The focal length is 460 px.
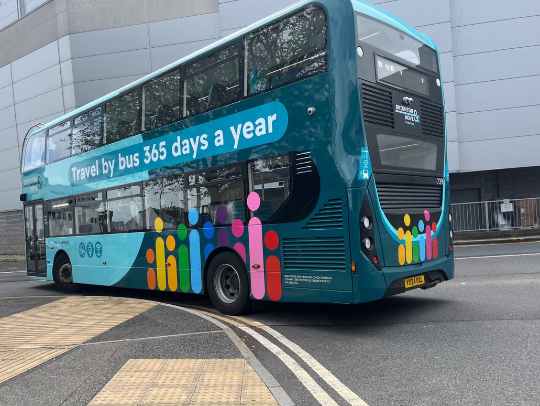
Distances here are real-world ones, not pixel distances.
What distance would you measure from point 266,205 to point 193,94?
2.55m

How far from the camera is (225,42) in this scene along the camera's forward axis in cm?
716

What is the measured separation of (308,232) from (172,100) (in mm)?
3784

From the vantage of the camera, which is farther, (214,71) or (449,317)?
(214,71)

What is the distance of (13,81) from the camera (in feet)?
82.4

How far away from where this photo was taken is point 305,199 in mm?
5916

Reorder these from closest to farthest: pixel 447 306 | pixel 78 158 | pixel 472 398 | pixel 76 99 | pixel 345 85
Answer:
pixel 472 398
pixel 345 85
pixel 447 306
pixel 78 158
pixel 76 99

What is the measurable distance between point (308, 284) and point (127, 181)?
15.9ft

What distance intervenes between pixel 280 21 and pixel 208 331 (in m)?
4.27

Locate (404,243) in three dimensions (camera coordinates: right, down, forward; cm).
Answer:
(174, 52, 593)

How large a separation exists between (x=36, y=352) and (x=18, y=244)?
21.4 m

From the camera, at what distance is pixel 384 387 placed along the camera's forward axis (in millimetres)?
3846

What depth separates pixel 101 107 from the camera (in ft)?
32.0

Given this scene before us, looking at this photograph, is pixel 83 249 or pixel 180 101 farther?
pixel 83 249

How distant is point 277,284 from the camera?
624cm

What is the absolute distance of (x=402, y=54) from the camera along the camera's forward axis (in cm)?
636

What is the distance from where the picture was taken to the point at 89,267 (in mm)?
10322

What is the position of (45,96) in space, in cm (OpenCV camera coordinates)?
(-1134, -537, 2333)

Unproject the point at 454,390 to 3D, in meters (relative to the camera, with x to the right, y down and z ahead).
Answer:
(1.50, 1.52, 3.69)

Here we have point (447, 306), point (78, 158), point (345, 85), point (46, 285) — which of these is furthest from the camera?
point (46, 285)

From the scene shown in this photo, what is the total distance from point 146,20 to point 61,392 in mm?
20775

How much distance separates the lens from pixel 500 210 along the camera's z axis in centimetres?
1853

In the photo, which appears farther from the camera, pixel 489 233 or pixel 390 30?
pixel 489 233
